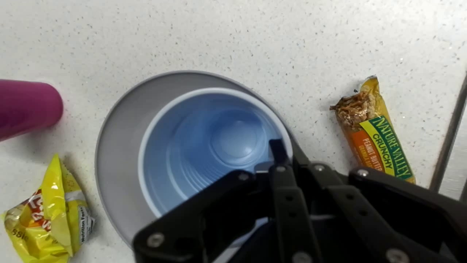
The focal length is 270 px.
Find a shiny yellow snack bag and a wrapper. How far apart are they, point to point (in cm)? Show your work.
Shiny yellow snack bag: pixel (49, 222), depth ~ 34.4 cm
Wrapper: pixel (360, 110), depth ~ 24.7 cm
Difference across the image ~ 38.2 cm
Depth difference = 34.4 - 24.7 = 9.7 cm
Straight-line distance = sqrt(difference across the image**2 + depth difference**2) = sqrt(38.2**2 + 9.7**2) = 39.4 cm
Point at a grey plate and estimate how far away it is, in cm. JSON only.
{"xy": [133, 111], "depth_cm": 32.1}
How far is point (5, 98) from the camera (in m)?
0.28
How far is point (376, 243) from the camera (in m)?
0.07
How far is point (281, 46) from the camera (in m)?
0.27
